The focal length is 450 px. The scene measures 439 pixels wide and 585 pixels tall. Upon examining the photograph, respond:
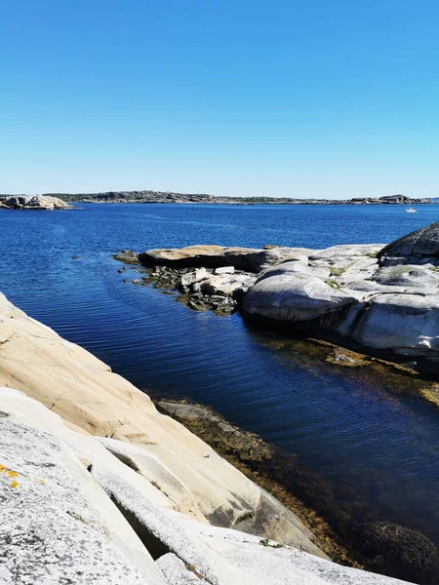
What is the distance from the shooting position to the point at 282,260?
39.7m

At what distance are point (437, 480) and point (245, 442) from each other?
5692 millimetres

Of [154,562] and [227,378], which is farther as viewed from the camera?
[227,378]

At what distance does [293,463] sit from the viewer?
13523 millimetres

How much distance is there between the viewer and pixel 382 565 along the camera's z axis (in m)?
10.0

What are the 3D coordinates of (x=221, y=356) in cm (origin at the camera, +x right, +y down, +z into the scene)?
(12, 319, 2231)

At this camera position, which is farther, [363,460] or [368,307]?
[368,307]

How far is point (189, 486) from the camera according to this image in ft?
32.0

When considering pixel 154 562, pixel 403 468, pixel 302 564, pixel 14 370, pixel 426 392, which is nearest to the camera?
pixel 154 562

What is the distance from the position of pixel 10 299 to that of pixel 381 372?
81.8 feet

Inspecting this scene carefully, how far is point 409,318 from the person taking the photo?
2181 centimetres

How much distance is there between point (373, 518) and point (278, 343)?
44.9 ft

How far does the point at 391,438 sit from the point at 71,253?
5088 cm

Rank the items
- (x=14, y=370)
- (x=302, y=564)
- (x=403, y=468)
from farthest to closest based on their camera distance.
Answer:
(x=403, y=468), (x=14, y=370), (x=302, y=564)

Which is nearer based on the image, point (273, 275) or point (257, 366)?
point (257, 366)

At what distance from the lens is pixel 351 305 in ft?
79.8

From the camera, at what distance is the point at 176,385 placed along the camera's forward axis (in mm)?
18547

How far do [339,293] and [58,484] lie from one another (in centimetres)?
2191

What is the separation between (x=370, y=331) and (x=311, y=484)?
12.0m

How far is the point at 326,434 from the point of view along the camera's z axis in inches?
599

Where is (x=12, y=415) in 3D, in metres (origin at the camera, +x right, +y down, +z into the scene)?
(-3.22, 1.92, 6.95)

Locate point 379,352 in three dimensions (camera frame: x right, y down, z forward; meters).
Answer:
(7.99, 3.00, 22.41)

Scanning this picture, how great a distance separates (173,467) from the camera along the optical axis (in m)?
9.97
